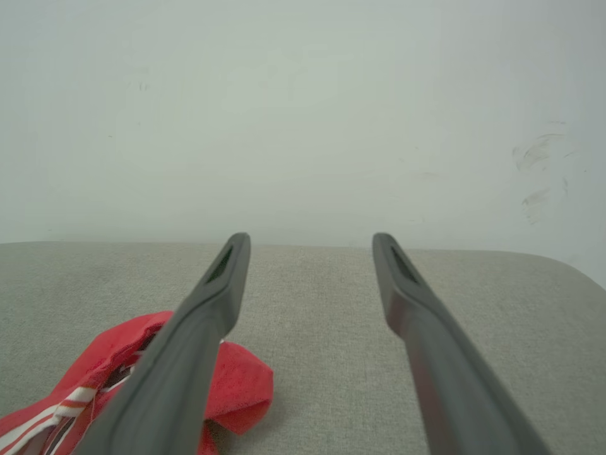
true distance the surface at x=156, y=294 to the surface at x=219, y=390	23.7cm.
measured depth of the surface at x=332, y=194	63.5cm.
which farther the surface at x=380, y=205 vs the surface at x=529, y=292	The surface at x=380, y=205.
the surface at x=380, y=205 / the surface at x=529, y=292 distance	31.3cm.
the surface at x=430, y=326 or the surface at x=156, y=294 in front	The surface at x=430, y=326.
